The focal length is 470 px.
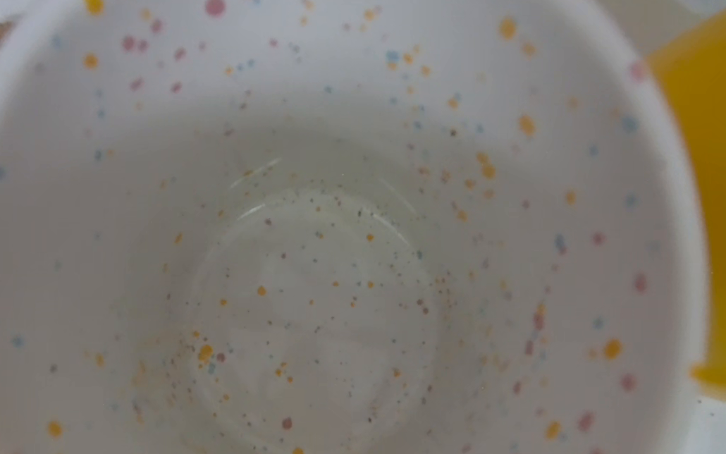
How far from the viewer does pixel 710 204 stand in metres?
0.08

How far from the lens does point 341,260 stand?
0.13 meters

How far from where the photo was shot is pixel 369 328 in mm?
132

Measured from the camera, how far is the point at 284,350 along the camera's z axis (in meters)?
0.13

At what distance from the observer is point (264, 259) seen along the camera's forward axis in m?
0.13

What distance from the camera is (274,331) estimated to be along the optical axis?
12.9 centimetres

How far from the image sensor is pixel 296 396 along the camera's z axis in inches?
4.98

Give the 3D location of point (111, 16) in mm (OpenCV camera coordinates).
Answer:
(-31, -23, 60)

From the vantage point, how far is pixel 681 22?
201 millimetres

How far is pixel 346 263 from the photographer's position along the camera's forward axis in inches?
5.27
